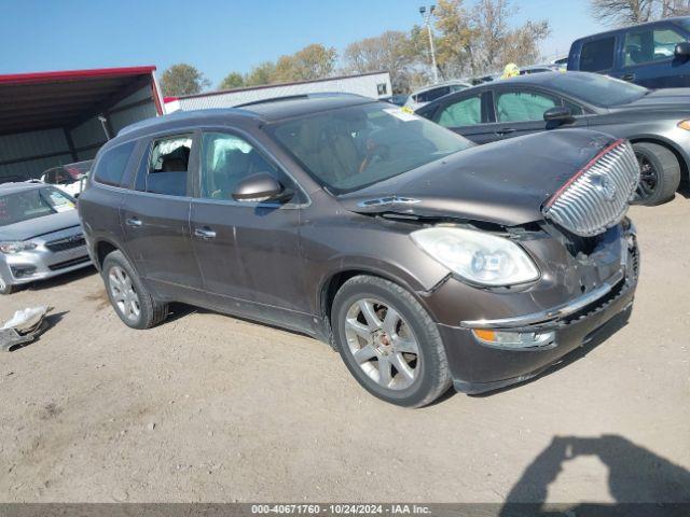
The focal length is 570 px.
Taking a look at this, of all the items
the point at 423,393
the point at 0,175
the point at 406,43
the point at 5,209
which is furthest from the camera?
the point at 406,43

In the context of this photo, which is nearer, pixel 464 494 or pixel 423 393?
pixel 464 494

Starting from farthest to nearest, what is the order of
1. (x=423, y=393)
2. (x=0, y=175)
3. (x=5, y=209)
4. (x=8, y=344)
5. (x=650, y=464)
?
(x=0, y=175) > (x=5, y=209) > (x=8, y=344) > (x=423, y=393) > (x=650, y=464)

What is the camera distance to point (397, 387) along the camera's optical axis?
3271 mm

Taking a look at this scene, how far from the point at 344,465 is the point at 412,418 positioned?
0.50 meters

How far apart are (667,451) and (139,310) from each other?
4.50 meters

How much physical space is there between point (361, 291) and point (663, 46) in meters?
8.04

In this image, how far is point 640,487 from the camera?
2428 millimetres

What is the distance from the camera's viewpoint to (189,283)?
4535 millimetres

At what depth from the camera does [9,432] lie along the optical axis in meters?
4.04

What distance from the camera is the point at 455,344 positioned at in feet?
9.42

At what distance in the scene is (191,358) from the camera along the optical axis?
4.70 meters

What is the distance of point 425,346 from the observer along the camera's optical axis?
2.97 m

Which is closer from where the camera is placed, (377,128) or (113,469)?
(113,469)

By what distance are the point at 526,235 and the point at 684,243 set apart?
296 centimetres

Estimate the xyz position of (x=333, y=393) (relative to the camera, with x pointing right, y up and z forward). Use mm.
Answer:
(-73, -875, 3662)

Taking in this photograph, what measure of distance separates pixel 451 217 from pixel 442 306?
0.45 meters

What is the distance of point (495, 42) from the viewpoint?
42.7m

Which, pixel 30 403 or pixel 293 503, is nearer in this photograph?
pixel 293 503

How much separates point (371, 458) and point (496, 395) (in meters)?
0.86

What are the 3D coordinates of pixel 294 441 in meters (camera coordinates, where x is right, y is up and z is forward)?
(-0.29, -1.06, 3.28)

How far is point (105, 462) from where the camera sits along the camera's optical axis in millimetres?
3438

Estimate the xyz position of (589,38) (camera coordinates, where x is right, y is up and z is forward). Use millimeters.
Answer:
(4155, 3751, 9641)
